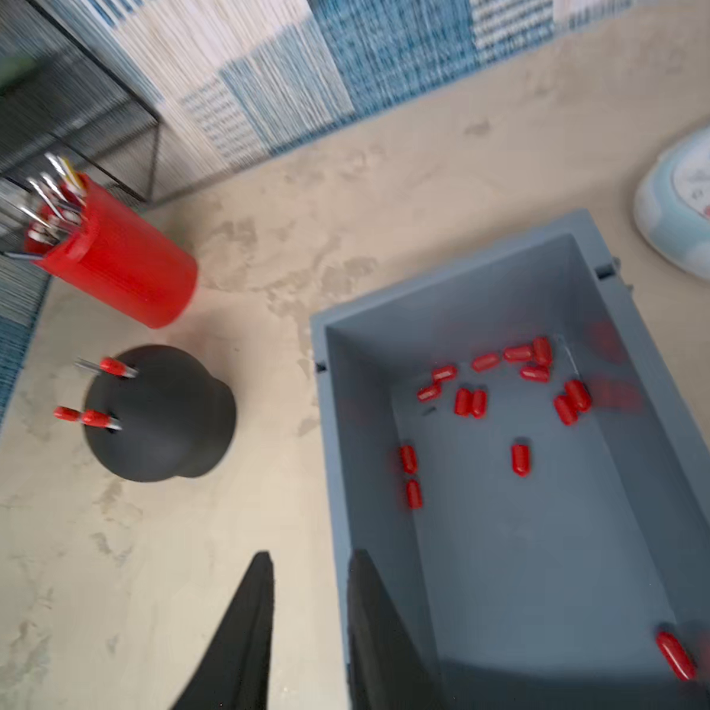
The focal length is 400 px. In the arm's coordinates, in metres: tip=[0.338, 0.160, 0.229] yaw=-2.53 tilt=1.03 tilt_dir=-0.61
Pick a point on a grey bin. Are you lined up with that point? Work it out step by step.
Grey bin: pixel (536, 573)
Going straight down, the gripper lands at: (471, 575)
Gap right in the picture ≈ 0.039 m
Gap up in the picture ≈ 0.001 m
Picture right, in the arm's axes = (cos(yaw), sin(yaw)) = (cos(-2.53), sin(-2.53)) = (-0.819, -0.574)
Picture up, in the arm's axes = (-sin(yaw), cos(yaw)) = (0.574, -0.819)
Move = gap right * picture right + gap up * picture up = 0.039 * (-0.819, -0.574) + 0.001 * (0.574, -0.819) = (-0.031, -0.023) m
New position = tip + move = (0.338, 0.160) + (-0.031, -0.023) = (0.307, 0.137) m
Distance to move = sqrt((-0.031)^2 + (-0.023)^2) = 0.039 m
Lined up (within 0.02 m)? 0.039 >= 0.02, so no
